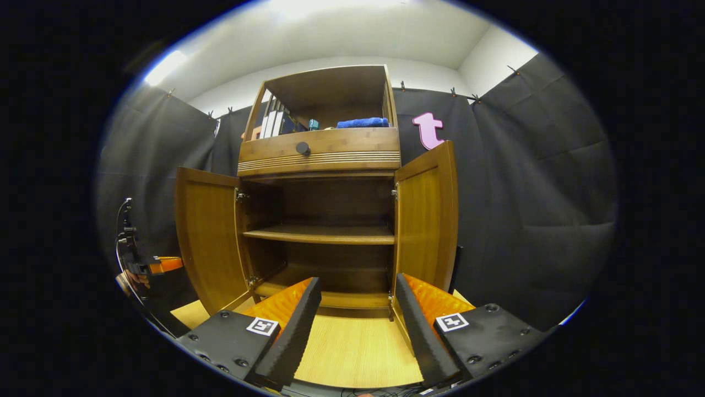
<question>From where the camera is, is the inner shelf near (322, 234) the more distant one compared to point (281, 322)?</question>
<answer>yes</answer>
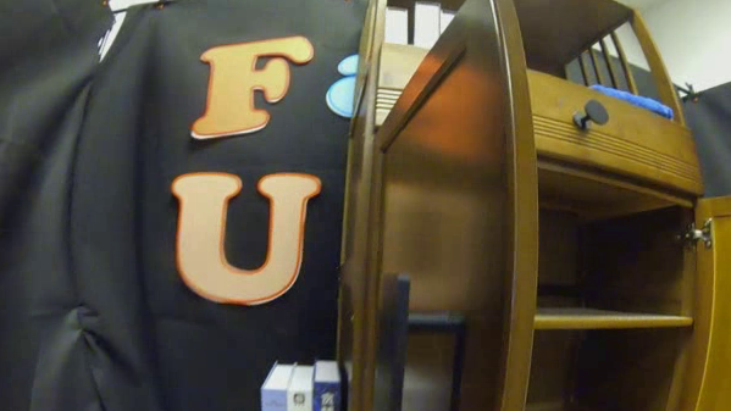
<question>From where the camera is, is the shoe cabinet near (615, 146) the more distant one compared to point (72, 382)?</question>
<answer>no</answer>
